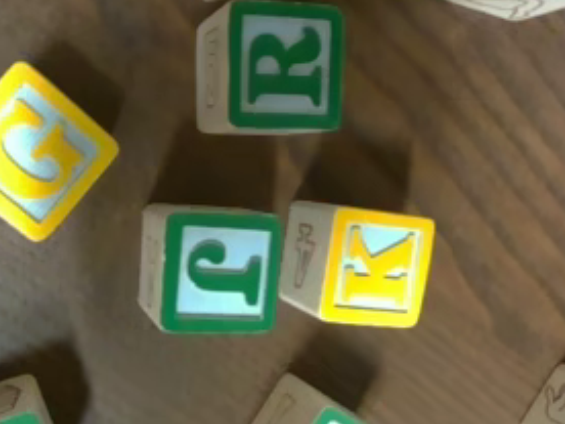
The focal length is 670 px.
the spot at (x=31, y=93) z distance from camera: 14.5cm
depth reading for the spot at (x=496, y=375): 23.5cm
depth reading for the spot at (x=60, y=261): 17.7cm
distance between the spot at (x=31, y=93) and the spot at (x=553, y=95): 16.8cm
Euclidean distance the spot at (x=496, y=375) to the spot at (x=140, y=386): 12.3cm
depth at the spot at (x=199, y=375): 19.5cm
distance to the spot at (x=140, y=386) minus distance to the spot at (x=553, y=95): -4.5cm
